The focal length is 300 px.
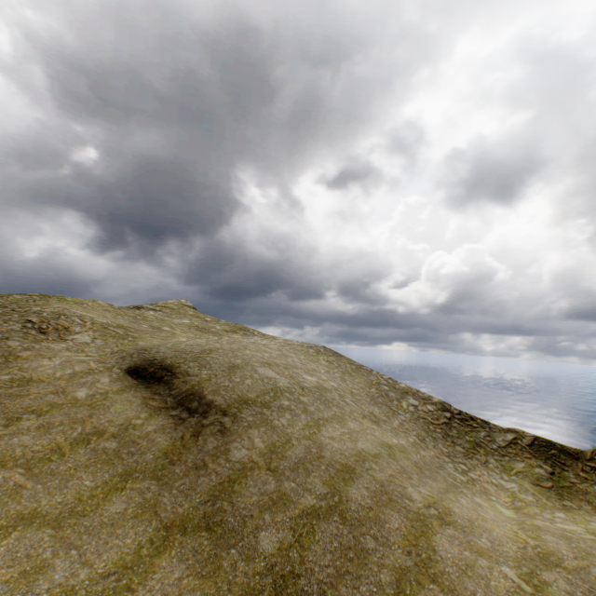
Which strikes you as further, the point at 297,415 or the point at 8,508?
the point at 297,415

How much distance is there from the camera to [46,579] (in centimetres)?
729

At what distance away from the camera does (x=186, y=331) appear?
119 ft

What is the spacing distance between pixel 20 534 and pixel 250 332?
36.1m

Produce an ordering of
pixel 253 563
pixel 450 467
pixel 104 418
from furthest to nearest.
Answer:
pixel 450 467 > pixel 104 418 > pixel 253 563

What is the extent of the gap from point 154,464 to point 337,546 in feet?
24.2

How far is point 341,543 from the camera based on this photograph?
9.23 metres

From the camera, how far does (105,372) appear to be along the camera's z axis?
18141 mm

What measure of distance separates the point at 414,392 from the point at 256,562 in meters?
27.2

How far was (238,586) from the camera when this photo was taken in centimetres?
795

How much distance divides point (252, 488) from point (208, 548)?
94.6 inches

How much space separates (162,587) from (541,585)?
10445 mm

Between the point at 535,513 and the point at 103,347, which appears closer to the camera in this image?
the point at 535,513

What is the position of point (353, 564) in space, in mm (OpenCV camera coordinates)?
(1617, 7785, 8695)

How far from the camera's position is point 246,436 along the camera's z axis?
538 inches

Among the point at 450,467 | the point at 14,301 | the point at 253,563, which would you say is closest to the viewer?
the point at 253,563

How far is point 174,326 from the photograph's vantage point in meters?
36.5

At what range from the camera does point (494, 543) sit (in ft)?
33.6

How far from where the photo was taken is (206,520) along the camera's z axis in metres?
9.63

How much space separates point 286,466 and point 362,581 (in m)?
4.59

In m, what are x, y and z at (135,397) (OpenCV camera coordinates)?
(-8.67, 5.29, 15.89)

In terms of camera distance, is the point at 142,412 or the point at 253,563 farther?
the point at 142,412

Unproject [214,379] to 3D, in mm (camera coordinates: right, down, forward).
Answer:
(-4895, 4785, 17500)
